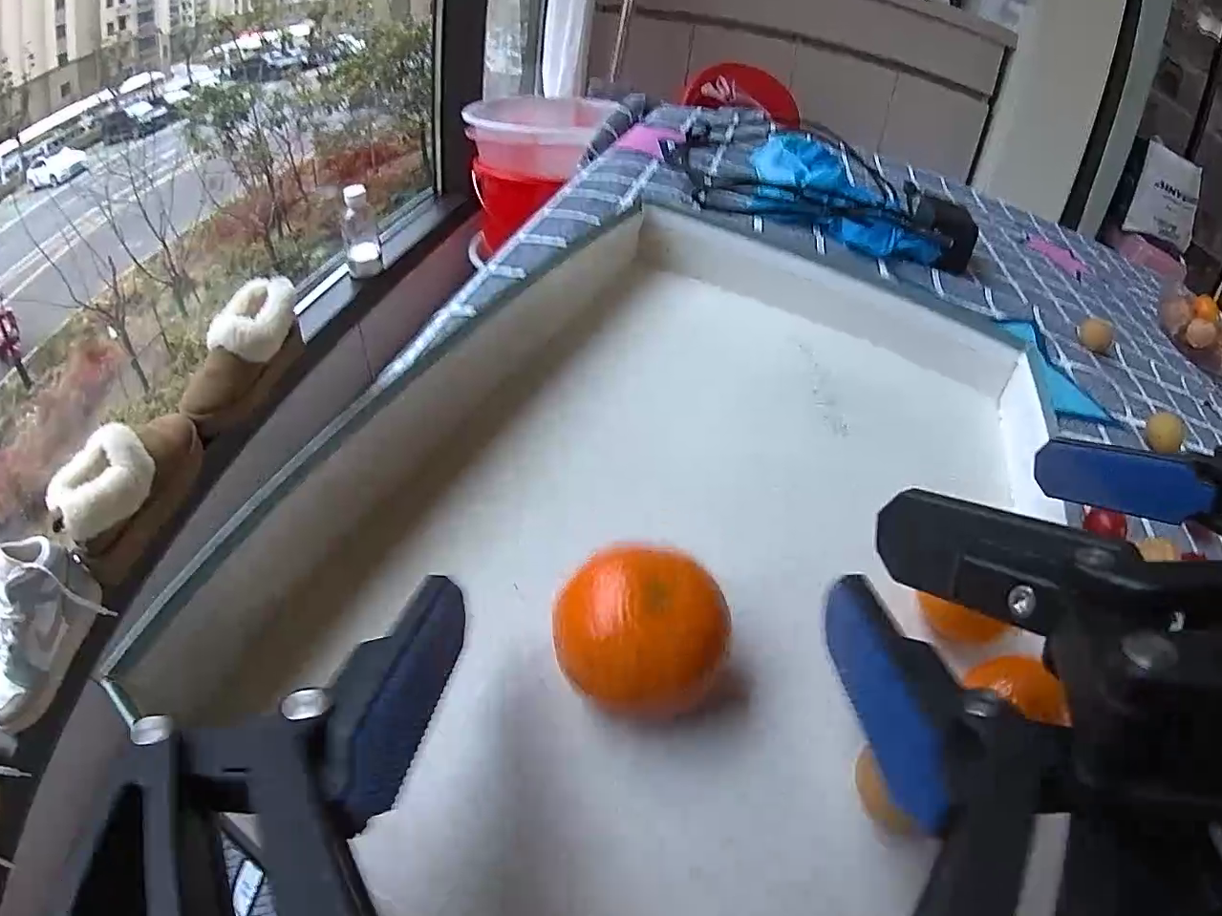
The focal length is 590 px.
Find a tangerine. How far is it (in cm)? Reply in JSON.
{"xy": [639, 623], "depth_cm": 11.0}
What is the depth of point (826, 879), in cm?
10.0
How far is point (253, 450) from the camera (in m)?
0.712
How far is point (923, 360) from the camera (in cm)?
26.0
